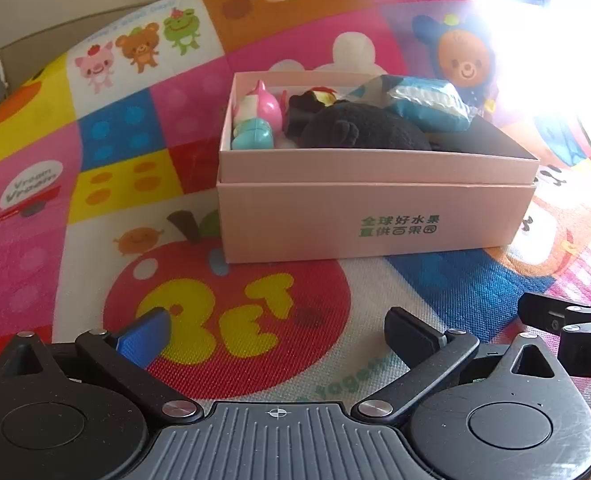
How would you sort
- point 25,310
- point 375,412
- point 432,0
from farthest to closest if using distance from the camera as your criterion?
point 432,0 → point 25,310 → point 375,412

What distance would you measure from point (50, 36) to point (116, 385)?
1203mm

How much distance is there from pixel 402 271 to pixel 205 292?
0.360 feet

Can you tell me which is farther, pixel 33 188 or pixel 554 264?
pixel 33 188

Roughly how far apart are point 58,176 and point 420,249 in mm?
333

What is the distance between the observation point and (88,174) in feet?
0.882

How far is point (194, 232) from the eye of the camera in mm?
206

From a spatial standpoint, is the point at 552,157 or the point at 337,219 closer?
the point at 337,219

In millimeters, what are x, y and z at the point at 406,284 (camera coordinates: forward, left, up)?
(178, -62, -25)

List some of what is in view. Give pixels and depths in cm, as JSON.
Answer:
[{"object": "pink box", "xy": [373, 222], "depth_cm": 17.5}, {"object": "play mat", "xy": [31, 205], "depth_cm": 22.9}]

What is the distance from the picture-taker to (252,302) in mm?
165

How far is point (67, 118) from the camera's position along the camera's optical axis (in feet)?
0.994

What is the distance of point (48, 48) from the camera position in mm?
727

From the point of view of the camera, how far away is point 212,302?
0.163m

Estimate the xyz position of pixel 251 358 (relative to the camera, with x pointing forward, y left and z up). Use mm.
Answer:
(140, 19, -52)

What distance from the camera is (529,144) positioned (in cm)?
36.4

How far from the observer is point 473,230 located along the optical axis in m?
0.188

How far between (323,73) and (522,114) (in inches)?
12.05
